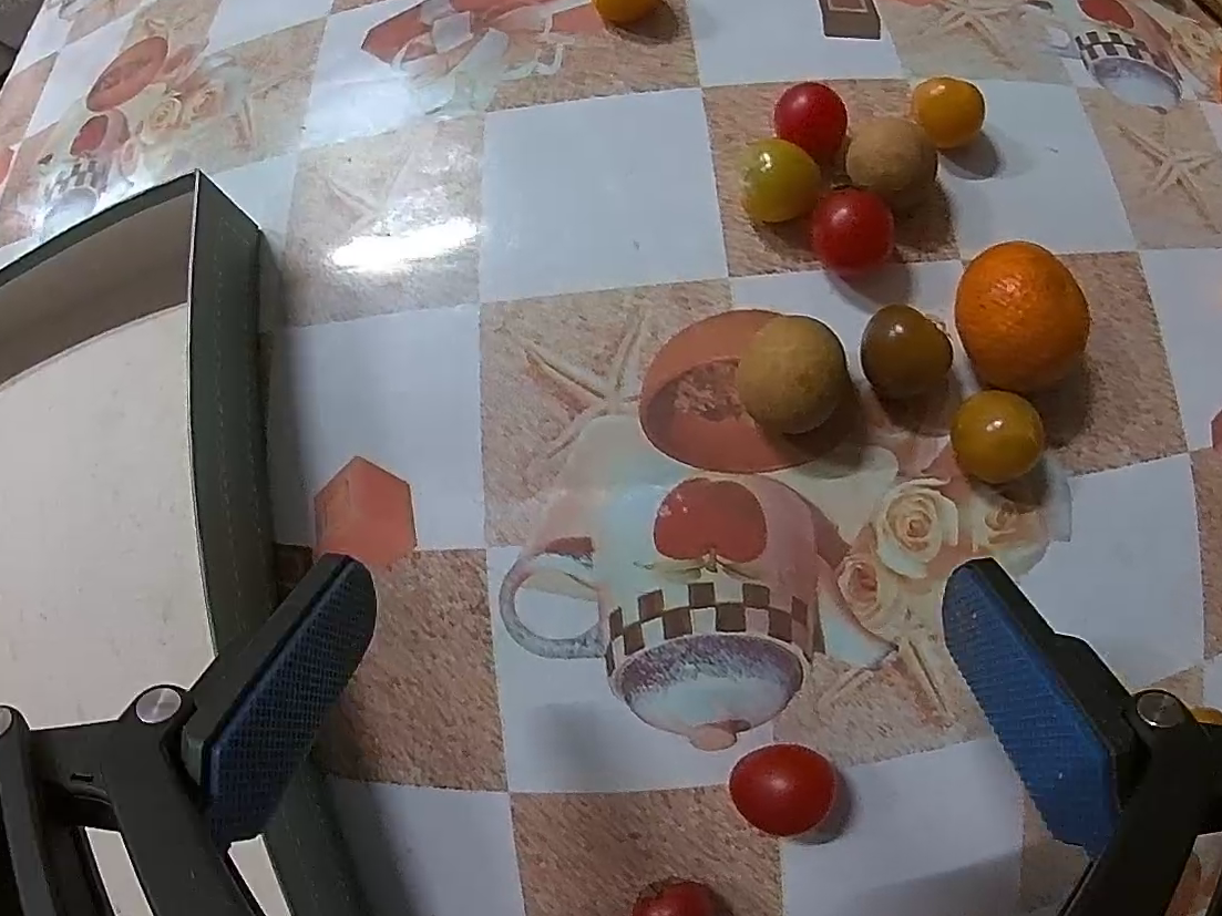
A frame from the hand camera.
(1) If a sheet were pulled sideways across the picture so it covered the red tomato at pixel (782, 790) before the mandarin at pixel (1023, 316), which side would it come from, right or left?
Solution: left
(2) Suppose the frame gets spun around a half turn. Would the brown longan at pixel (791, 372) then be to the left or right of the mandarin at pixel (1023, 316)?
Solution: right
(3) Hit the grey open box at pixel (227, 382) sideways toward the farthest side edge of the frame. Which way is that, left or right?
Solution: right
